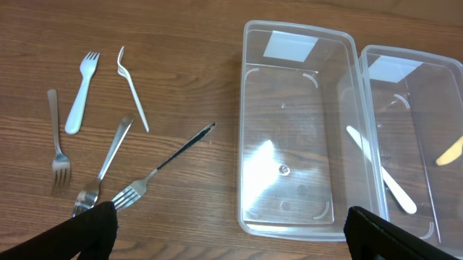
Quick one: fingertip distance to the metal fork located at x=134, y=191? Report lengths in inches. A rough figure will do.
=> The fingertips are 12 in from the metal fork located at x=134, y=191.
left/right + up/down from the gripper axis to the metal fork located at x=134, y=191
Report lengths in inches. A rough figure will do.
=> In the gripper's frame, pointing the fingers straight at the metal fork located at x=134, y=191 calls for a shift of 6 in left and 6 in down.
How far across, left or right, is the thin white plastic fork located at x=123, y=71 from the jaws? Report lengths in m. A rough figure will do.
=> Roughly 0.19 m left for the thin white plastic fork located at x=123, y=71.
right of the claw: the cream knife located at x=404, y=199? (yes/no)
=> yes
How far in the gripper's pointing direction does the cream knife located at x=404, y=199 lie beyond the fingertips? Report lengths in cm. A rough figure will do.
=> It's 24 cm.
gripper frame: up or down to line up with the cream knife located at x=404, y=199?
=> In the end effector's frame, pointing straight at the cream knife located at x=404, y=199 requires the gripper to move down.
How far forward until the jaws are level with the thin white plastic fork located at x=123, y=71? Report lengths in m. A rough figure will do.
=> That'd be 0.35 m.
